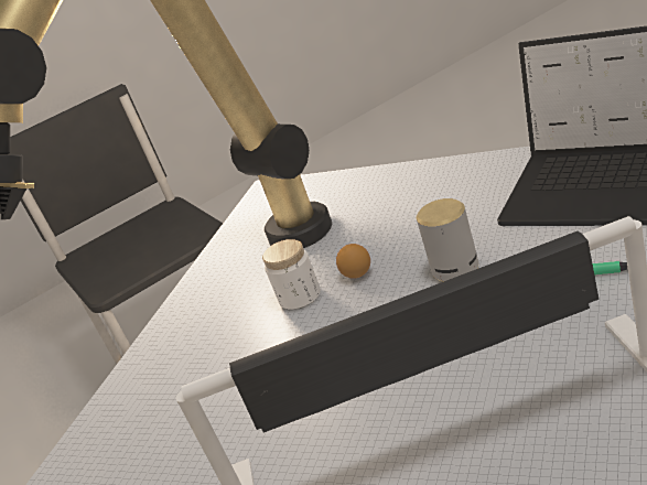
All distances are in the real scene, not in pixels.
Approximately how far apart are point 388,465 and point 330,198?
733 mm

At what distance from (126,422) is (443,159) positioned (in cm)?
79.0

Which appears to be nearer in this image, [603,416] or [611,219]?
[603,416]

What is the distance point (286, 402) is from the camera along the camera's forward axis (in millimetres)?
876

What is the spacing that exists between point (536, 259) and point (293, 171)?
2.060 feet

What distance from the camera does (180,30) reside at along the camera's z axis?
1.242 meters

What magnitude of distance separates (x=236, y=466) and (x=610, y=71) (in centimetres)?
88.1

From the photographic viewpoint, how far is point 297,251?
4.127 feet

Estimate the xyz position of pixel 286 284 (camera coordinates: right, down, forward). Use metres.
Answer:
(-0.059, 0.067, 1.266)

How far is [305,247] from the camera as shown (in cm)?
145.8

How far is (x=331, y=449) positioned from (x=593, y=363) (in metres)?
0.342

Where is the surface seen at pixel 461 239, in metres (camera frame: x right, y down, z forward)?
(0.203, -0.004, 1.191)

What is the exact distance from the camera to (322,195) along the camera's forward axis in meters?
1.617

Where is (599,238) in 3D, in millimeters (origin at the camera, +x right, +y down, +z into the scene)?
(296, -4, 865)

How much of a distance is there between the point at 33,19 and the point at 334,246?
62.2 centimetres

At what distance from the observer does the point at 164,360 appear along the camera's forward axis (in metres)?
1.288

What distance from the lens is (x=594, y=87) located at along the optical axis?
4.486ft

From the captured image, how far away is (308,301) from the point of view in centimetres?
128.7

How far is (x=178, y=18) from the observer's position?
1.227 meters
